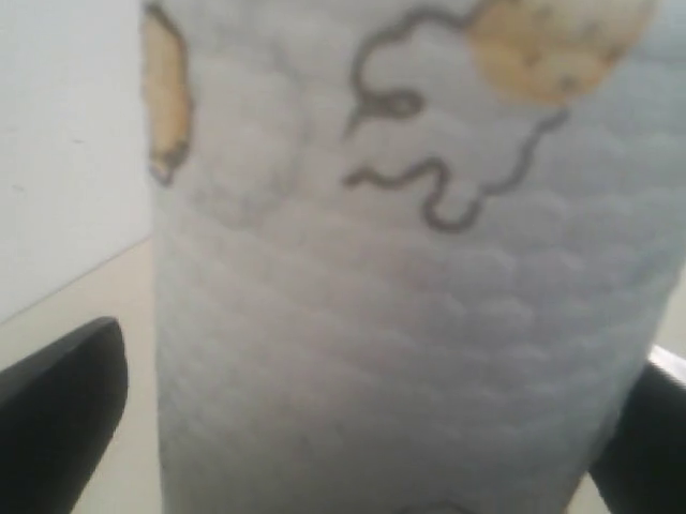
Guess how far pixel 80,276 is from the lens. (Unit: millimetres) 391 mm
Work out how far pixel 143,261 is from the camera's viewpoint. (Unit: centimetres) 42.0 cm
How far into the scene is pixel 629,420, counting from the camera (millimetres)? 96 mm
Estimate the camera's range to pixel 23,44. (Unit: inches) 11.3 in
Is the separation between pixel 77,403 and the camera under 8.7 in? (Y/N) Y
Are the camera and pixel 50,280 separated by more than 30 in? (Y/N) N
